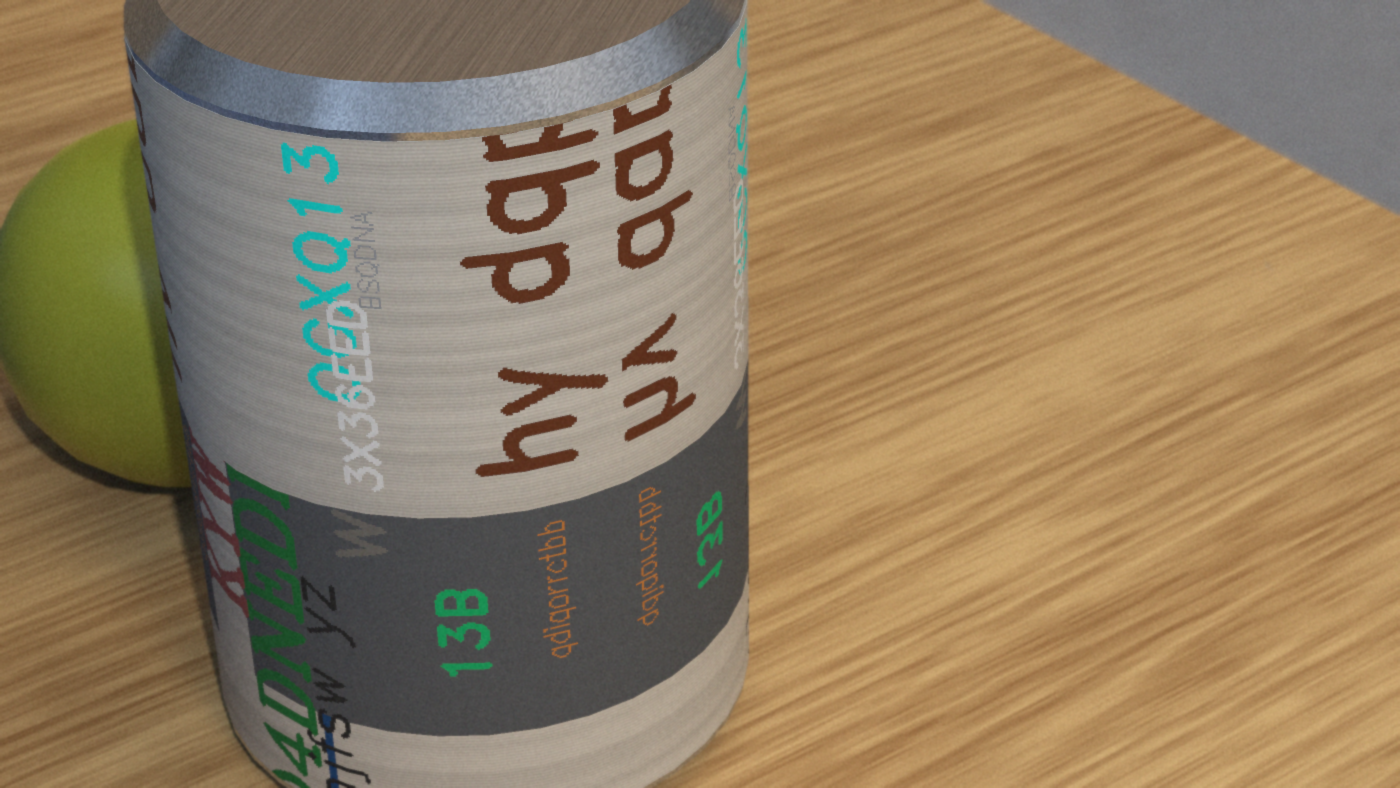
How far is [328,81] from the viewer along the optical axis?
275 millimetres

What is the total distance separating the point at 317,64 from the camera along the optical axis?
0.911 ft

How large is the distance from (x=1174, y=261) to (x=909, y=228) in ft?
0.159

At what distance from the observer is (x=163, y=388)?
370mm

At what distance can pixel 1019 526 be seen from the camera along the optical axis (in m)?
0.390

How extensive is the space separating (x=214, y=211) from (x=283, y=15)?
2.4 centimetres

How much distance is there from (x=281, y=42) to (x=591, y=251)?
4.1 centimetres

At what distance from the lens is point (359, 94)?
274mm

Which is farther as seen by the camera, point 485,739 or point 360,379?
point 485,739

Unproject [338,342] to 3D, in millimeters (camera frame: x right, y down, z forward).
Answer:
(-41, -6, 289)

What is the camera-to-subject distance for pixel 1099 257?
0.457 meters

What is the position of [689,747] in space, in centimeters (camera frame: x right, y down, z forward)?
(-0.1, 4.7, 33.9)

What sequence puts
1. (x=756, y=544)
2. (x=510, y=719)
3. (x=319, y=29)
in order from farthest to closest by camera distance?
(x=756, y=544) > (x=510, y=719) > (x=319, y=29)

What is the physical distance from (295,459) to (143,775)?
0.223 feet

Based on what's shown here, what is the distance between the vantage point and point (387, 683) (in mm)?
316

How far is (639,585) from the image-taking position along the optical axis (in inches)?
12.45

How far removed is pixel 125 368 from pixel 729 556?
9.8cm

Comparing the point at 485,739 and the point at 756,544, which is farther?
the point at 756,544

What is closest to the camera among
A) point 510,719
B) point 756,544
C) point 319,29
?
point 319,29

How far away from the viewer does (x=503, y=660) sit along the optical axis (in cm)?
31.3

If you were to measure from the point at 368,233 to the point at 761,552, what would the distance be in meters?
0.122

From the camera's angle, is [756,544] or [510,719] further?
[756,544]

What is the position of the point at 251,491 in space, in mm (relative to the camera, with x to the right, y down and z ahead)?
(-55, 12, 309)
